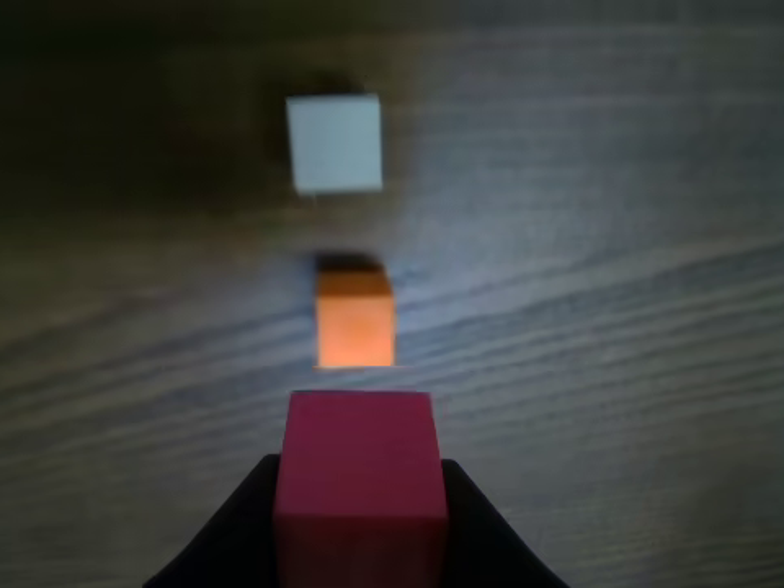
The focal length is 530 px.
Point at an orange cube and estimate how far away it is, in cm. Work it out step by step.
Position in the image: (355, 293)
Edge pixels: (356, 270), (356, 366)
Span in pixels = 366 - 270 = 96 px
Physical span: about 3.4 cm
Distance from the camera = focal length * physical span / span in pixels = 530 * 3.4 / 96 = 18.8 cm
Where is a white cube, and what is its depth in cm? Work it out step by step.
Position in the image: (334, 121)
Edge pixels: (333, 95), (337, 191)
Span in pixels = sqrt((337 - 333)^2 + (191 - 95)^2) = 96 px
Physical span: about 2.8 cm
Distance from the camera = focal length * physical span / span in pixels = 530 * 2.8 / 96 = 15.5 cm
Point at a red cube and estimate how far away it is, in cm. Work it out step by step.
Position in the image: (358, 503)
Edge pixels: (276, 490), (443, 490)
Span in pixels = 443 - 276 = 167 px
Physical span: about 2.5 cm
Distance from the camera = focal length * physical span / span in pixels = 530 * 2.5 / 167 = 7.9 cm
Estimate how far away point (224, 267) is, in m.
0.190
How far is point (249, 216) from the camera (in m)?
0.184
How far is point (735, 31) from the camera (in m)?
0.173
